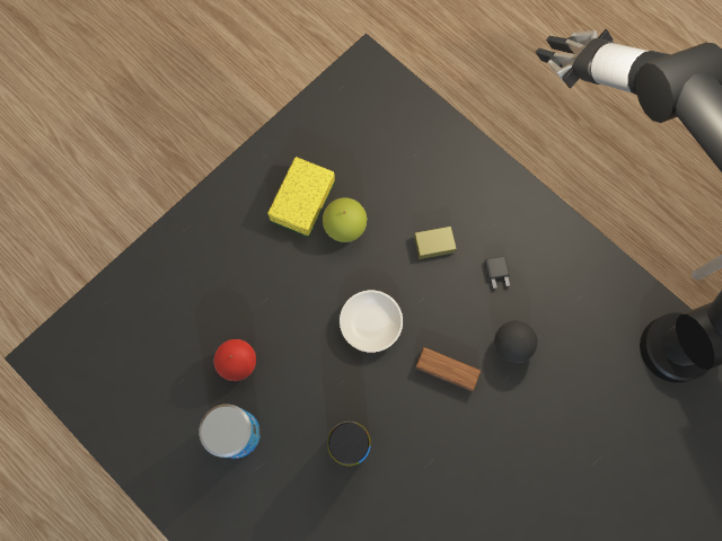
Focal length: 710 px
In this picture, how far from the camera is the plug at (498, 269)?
Estimated at 1171 mm.
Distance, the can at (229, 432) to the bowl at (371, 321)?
Around 293 mm, point to point.
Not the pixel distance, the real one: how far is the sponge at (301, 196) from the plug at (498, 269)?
347 mm
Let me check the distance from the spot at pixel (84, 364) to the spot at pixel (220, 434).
~292 mm
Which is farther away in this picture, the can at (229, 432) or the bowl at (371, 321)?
It would be the bowl.
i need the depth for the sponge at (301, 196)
It's roughly 1178 mm from the lens.
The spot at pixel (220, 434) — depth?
Approximately 1004 mm.
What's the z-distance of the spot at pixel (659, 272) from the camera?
1868 mm or so.
